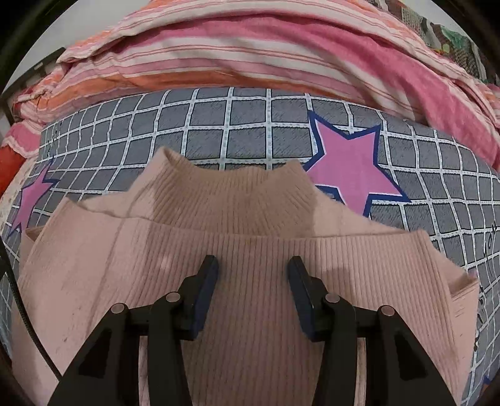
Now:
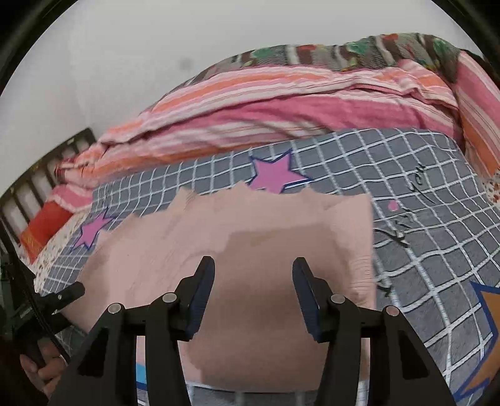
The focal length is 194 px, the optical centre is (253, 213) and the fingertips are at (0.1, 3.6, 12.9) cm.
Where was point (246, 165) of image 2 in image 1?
[300, 125]
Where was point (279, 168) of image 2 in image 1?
[360, 154]
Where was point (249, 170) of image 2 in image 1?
[305, 138]
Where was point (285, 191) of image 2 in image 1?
[372, 213]
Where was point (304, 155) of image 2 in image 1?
[395, 146]
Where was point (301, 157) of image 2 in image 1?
[391, 147]
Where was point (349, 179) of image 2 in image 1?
[448, 219]
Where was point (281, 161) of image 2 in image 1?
[363, 142]
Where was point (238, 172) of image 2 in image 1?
[283, 136]
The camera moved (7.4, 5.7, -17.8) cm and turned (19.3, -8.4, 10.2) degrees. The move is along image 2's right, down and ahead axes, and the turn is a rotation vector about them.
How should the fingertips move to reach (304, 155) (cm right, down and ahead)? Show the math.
Match in image 1: (395, 146)
Lens distortion: too large to triangulate
Depth by eye ≈ 33.1 cm
Right of the camera ≈ 9.1 cm
Down from the camera ≈ -10.4 cm
From the fingertips = (right, down, depth) - fingertips = (9.1, -10.4, 33.1) - (0.1, 3.6, 12.9) = (9.0, -14.0, 20.2) cm
Between the fingers? no
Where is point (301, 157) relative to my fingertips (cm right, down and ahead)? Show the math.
Match in image 1: (391, 147)
Lens distortion: too large to triangulate
Depth by eye ≈ 33.1 cm
Right of the camera ≈ 8.7 cm
Down from the camera ≈ -10.0 cm
From the fingertips = (right, down, depth) - fingertips = (8.7, -10.0, 33.1) - (0.1, 3.6, 12.9) = (8.6, -13.6, 20.2) cm
Between the fingers? no
